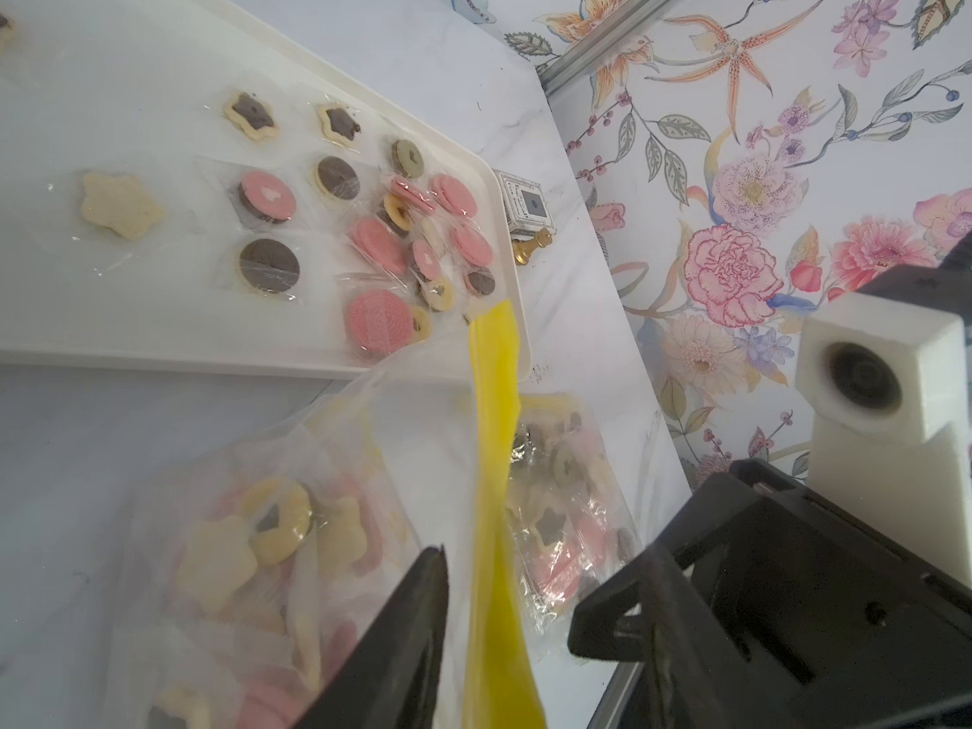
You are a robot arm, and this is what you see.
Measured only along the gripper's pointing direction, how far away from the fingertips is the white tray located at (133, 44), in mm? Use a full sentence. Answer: The white tray located at (133, 44) lies ahead of the gripper tips, along the gripper axis, by 218 mm.
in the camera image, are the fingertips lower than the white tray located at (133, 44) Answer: Yes.
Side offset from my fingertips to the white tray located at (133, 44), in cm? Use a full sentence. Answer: Compared with the fingertips, the white tray located at (133, 44) sits off to the side by 22.5 cm left.
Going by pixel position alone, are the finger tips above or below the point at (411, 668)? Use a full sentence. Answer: The finger tips appear above the point at (411, 668) in the image.
